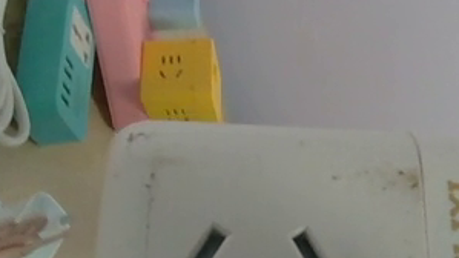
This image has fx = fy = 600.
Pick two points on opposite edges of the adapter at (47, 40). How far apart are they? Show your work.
True size ~ 5.6 cm
Edge pixels: (21, 38), (95, 45)
Size in pixels = sqrt((95 - 21)**2 + (45 - 38)**2) = 74 px
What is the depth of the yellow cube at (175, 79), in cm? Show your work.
True size ~ 6.3 cm
Edge pixels: (141, 79), (220, 79)
Size in pixels = 220 - 141 = 79 px
Distance from the camera = focal length * true size / size in pixels = 600 * 6.3 / 79 = 47.8 cm
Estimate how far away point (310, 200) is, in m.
0.080
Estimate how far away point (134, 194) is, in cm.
7.8
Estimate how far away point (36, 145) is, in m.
0.424
